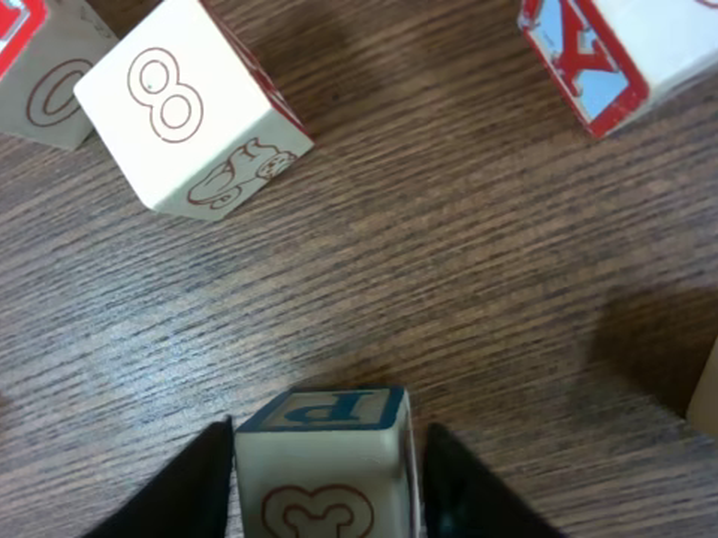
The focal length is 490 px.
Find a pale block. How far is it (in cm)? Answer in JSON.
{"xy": [201, 129], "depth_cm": 8.6}
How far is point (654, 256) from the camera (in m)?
0.100
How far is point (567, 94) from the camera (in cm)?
9.8
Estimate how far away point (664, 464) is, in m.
0.100
